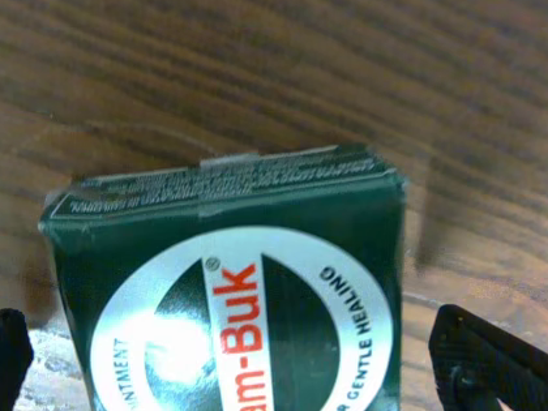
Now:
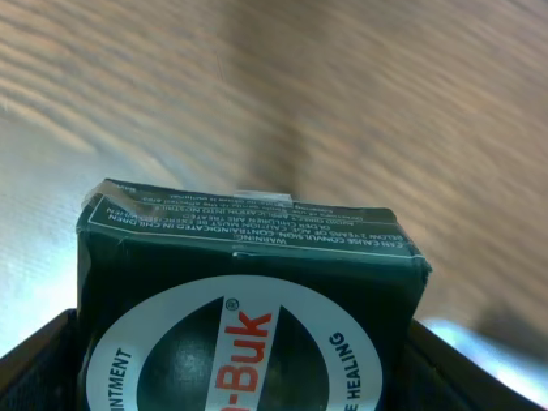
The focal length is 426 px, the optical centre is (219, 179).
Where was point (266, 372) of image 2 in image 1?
moved
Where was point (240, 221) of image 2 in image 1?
on the gripper
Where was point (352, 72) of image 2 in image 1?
[527, 167]
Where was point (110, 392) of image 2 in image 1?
moved
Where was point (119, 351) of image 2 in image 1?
moved
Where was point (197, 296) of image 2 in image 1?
moved
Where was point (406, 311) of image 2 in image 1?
on the gripper
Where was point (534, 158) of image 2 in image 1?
out of view
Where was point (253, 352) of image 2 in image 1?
moved
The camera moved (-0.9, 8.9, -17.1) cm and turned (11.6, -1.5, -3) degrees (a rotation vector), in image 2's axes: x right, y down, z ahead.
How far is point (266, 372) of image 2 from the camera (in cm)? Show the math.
In image 1: it moved, so can't triangulate
Depth by eye ≈ 7.6 cm
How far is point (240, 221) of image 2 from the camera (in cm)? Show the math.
In image 1: it moves with the camera, so can't triangulate
Depth by eye ≈ 7.6 cm
